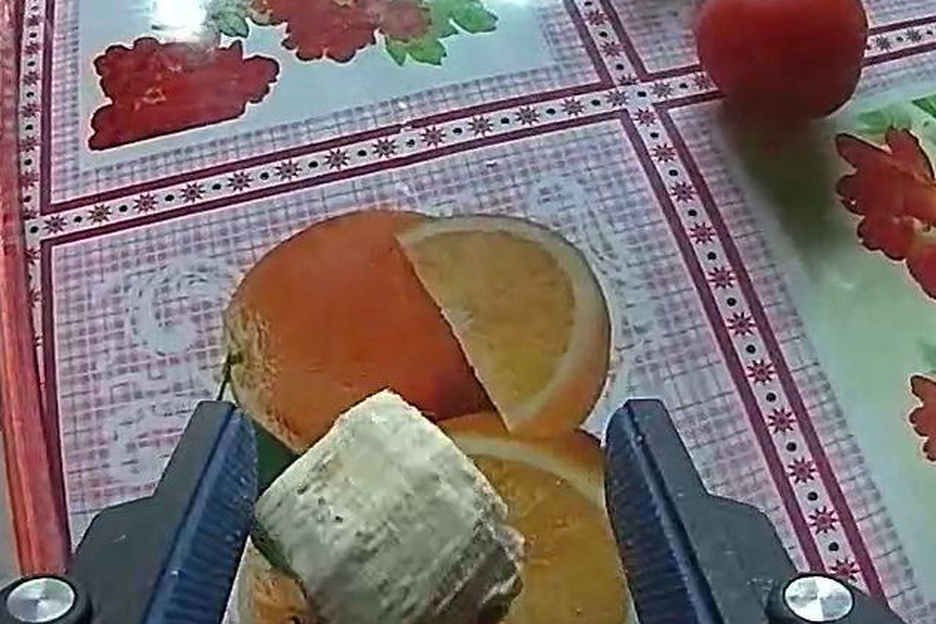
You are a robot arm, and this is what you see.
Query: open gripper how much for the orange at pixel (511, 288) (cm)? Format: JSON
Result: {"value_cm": 2.7}
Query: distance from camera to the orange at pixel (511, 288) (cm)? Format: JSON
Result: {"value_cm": 15.9}
